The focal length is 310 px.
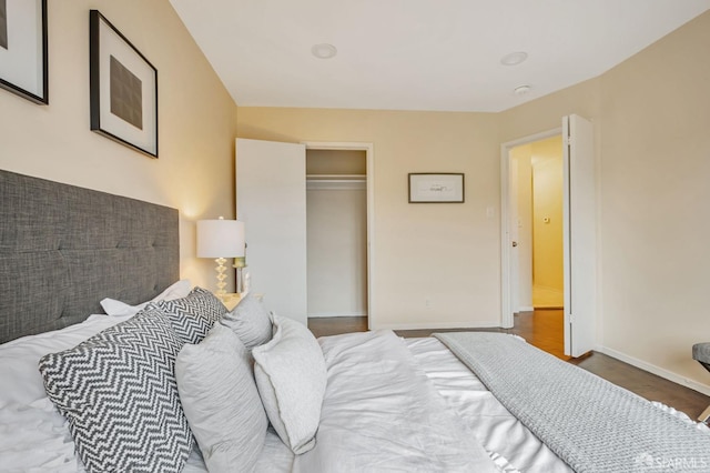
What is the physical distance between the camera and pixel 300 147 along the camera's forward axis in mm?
3291

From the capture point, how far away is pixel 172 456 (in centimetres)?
68

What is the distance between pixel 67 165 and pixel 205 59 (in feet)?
6.08

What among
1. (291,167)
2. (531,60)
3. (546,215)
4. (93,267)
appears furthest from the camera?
(546,215)

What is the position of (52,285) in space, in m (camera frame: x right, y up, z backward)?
(-0.92, -0.15, -0.94)

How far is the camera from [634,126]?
2.61 metres

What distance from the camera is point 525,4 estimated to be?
1996 millimetres

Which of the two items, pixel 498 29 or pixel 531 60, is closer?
pixel 498 29

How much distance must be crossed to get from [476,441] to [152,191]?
1808 millimetres

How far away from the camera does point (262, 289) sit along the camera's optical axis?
3.21 m

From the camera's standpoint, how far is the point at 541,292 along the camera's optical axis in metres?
5.84

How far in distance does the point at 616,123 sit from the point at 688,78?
1.83 feet

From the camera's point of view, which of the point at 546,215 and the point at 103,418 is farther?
the point at 546,215

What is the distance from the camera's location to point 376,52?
250 centimetres

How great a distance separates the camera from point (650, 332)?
2.49 meters

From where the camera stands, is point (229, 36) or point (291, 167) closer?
point (229, 36)

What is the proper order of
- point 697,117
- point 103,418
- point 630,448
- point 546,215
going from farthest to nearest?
1. point 546,215
2. point 697,117
3. point 630,448
4. point 103,418

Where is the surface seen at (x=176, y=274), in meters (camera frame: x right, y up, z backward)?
(-1.04, -0.22, -1.82)

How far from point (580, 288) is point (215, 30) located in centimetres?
364

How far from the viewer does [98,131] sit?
125 centimetres

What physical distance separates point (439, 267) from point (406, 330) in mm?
838

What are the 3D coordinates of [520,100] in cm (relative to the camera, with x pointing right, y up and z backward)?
(183, 150, -343)

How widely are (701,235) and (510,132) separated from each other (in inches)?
78.0
